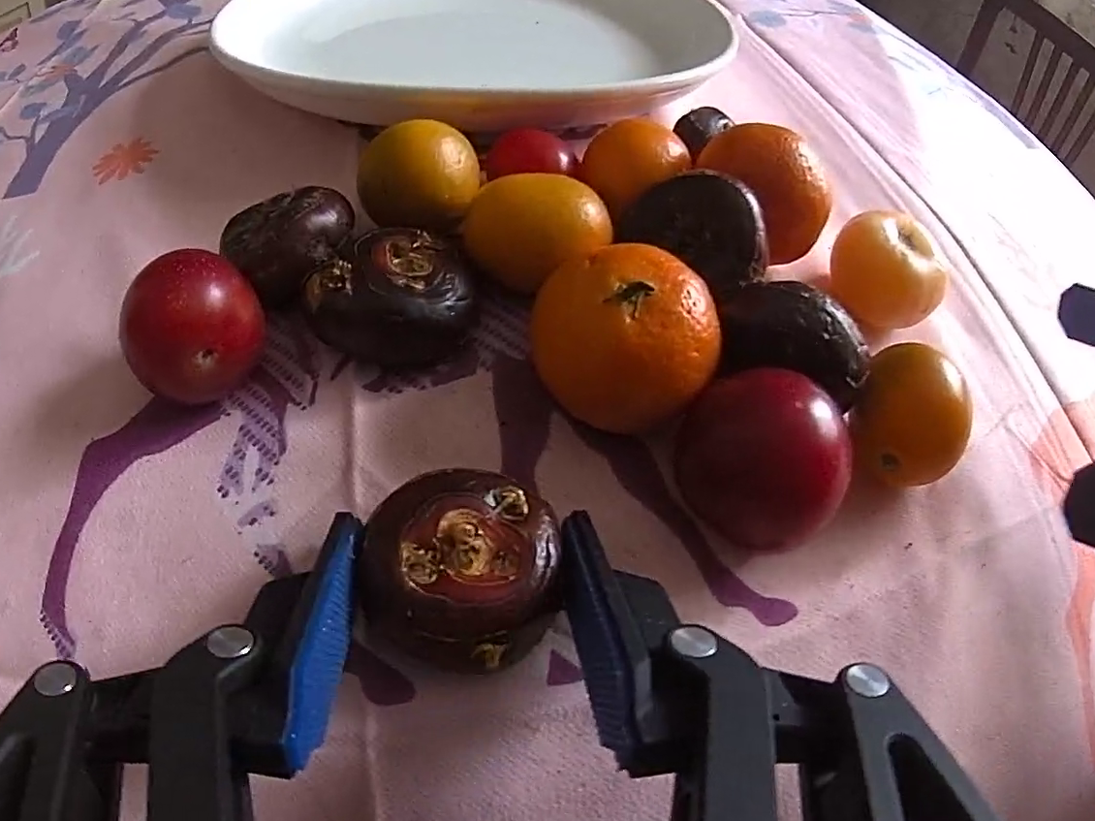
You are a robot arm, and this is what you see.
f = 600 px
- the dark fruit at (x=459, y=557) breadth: 4 cm
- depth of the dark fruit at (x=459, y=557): 11 cm
